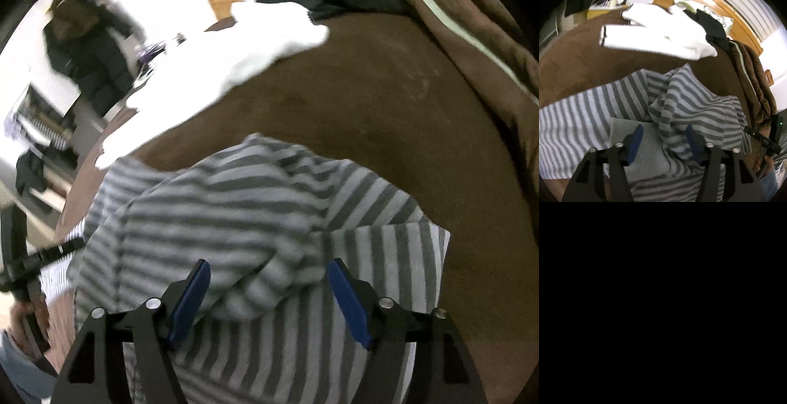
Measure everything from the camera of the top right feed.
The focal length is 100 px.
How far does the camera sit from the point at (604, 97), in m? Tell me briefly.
The point at (604, 97) sits about 0.132m away.
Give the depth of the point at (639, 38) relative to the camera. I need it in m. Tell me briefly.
Its depth is about 0.226m.
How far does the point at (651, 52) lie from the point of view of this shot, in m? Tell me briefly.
0.239m, roughly.
